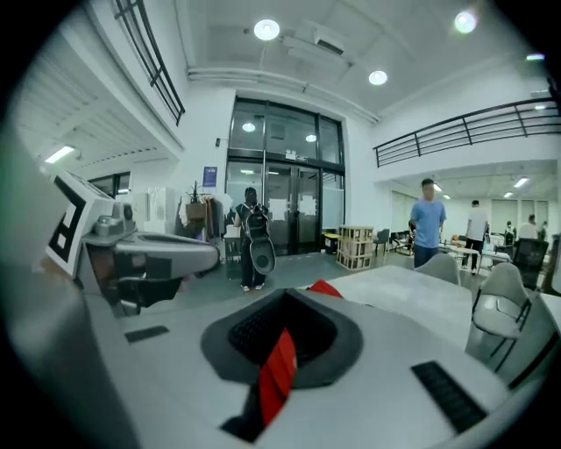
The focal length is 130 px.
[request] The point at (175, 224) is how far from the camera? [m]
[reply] 2.04 m
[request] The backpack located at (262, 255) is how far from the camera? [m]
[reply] 1.64 m
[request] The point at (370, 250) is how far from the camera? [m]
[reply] 2.51 m
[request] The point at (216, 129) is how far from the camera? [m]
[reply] 2.44 m
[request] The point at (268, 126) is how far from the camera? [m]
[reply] 3.07 m
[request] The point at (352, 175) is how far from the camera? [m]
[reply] 3.47 m
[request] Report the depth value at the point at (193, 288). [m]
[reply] 1.65 m
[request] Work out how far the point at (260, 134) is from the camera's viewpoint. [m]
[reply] 3.02 m
